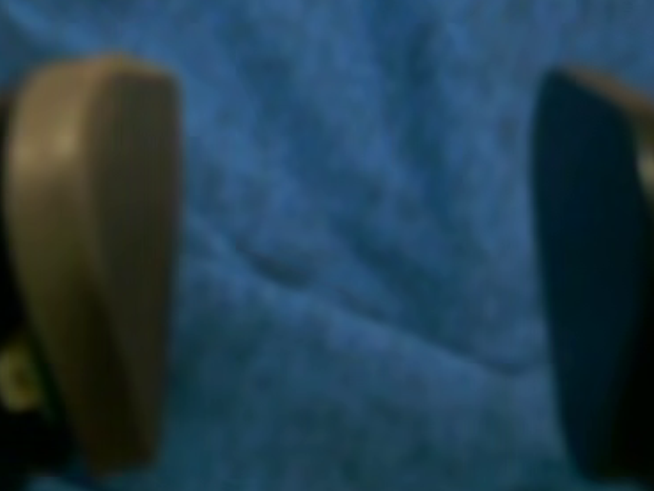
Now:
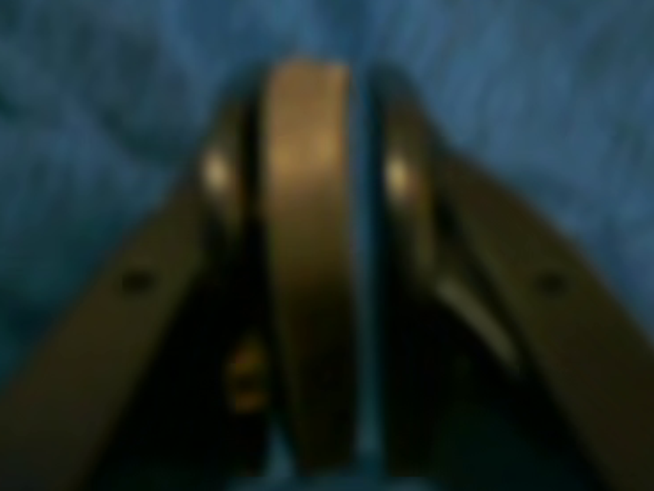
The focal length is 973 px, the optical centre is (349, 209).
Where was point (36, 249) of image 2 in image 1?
[195, 351]
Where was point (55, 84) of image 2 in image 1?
[195, 219]
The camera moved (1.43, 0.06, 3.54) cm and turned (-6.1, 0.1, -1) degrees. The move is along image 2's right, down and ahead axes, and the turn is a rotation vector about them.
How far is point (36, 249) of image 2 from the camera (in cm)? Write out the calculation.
Match in image 1: (195, 351)
Lens distortion: small
With the camera's turn undone = (195, 351) rotated by (6.1, -0.1, 1) degrees = (193, 244)
Shift in x = 193 − 36 = 157 px
Pixels from centre = 193 − 349 = -156 px
Depth = (focal length × move right − pixels from centre × move ahead) / shift = (973 × 1.43 − (-156) × 3.54) / 157 = (1391.39 − (-552.24)) / 157 = 1943.63 / 157 = 12.4 cm
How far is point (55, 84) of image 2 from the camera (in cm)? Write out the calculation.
Match in image 1: (195, 219)
Lens distortion: small
With the camera's turn undone = (195, 219) rotated by (6.1, -0.1, 1) degrees = (193, 112)
Shift in x = 193 − 55 = 138 px
Pixels from centre = 193 − 349 = -156 px
Depth = (focal length × move right − pixels from centre × move ahead) / shift = (973 × 1.43 − (-156) × 3.54) / 138 = (1391.39 − (-552.24)) / 138 = 1943.63 / 138 = 14.1 cm
